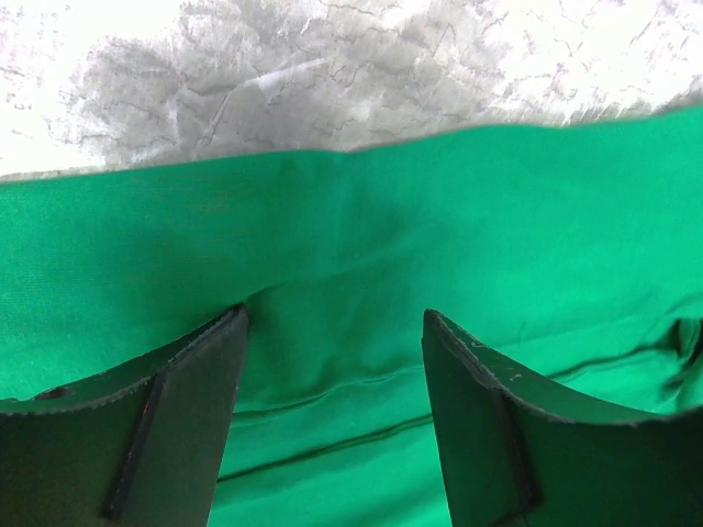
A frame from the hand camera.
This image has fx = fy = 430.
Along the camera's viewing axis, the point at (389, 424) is 0.20 m out.
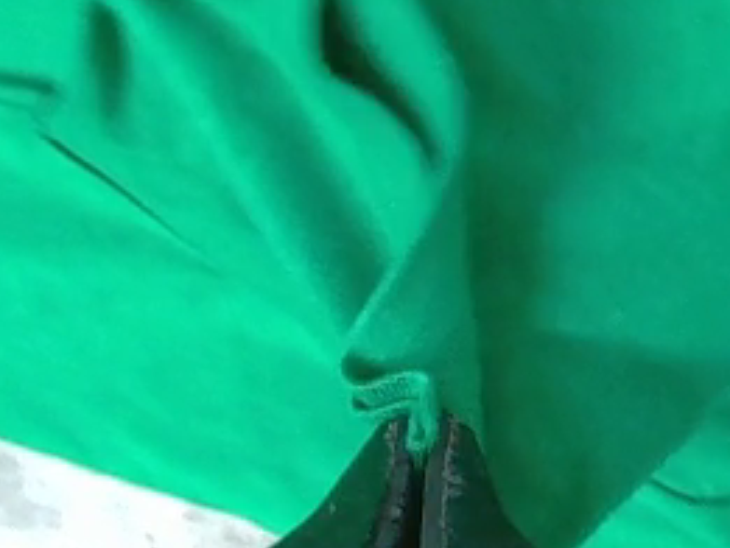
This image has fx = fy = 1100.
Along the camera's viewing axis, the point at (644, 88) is 0.19 m out.
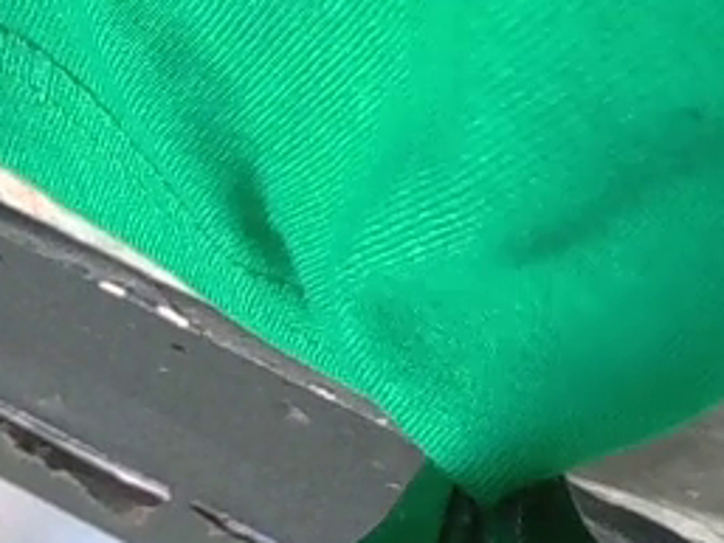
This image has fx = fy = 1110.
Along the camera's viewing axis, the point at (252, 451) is 0.19 m out.
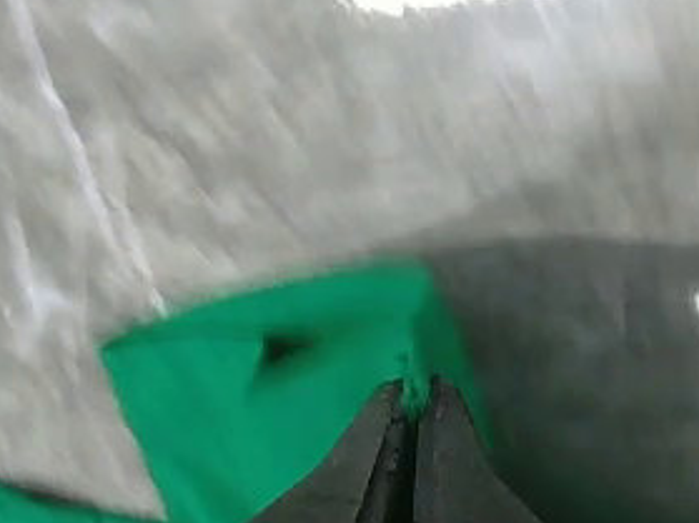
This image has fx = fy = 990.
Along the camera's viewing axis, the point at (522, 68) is 0.17 m out.
